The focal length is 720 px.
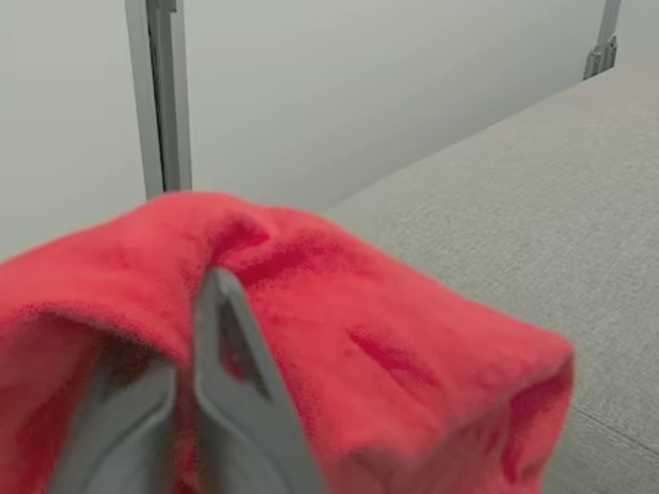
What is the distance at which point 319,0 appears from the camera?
0.901 meters

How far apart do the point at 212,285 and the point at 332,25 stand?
2.933 feet

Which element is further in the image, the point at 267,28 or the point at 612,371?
the point at 267,28

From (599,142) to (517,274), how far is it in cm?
23.7

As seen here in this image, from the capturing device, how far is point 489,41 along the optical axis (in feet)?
4.085

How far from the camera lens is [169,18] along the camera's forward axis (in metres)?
0.740

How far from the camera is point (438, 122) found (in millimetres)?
1229

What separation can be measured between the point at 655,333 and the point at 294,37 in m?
0.579

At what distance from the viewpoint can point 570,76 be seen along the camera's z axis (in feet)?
5.061

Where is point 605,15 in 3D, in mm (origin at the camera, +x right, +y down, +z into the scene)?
(546, -466, 1539)

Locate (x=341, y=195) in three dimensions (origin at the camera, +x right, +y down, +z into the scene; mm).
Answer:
(17, -78, 1104)

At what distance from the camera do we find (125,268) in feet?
0.288

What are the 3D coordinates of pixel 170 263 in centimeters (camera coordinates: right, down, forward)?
(-2.0, 0.2, 9.0)

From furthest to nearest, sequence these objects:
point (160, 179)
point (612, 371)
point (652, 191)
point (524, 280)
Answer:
point (160, 179), point (652, 191), point (524, 280), point (612, 371)

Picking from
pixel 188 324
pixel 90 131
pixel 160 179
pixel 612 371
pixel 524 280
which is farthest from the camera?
pixel 160 179

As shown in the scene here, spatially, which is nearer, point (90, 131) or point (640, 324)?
point (640, 324)

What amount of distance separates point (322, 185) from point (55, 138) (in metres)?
0.458

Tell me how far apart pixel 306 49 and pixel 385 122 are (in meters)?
0.235

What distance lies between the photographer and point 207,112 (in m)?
0.835

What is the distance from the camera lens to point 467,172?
2.181 feet

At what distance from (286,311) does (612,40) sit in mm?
1633

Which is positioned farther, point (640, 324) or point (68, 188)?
point (68, 188)

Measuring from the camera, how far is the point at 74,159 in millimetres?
707
